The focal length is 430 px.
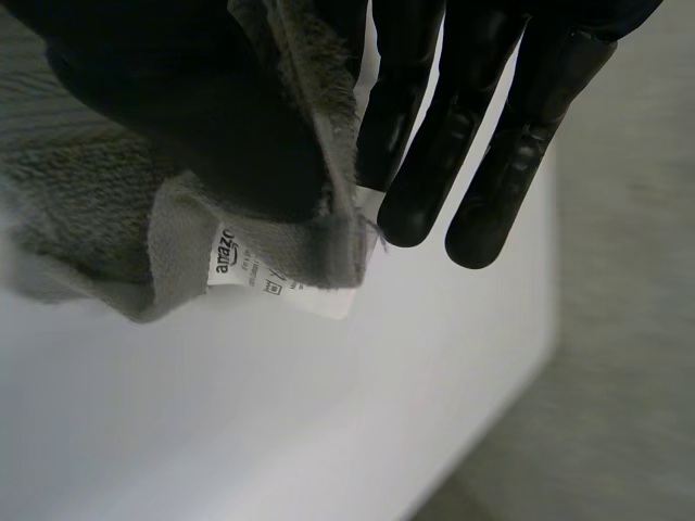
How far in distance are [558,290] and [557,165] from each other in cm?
18.2

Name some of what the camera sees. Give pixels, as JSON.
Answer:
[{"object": "white label", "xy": [273, 277]}]

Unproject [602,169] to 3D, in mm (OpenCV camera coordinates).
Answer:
(341, -115, 560)

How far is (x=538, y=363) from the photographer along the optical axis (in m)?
0.610

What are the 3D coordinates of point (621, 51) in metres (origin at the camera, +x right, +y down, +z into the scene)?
(0.341, -0.252, 0.519)

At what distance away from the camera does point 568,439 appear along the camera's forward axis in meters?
0.670

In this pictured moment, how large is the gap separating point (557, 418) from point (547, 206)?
343 millimetres

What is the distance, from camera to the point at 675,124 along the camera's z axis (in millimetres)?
499

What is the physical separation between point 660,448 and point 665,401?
0.073 metres

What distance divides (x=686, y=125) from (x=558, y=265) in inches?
8.92

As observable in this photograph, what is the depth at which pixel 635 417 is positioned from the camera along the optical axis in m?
0.595

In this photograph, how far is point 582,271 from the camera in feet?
1.981

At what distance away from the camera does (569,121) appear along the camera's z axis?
572mm

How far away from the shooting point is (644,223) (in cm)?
54.1

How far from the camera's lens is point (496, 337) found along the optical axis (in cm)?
49.2
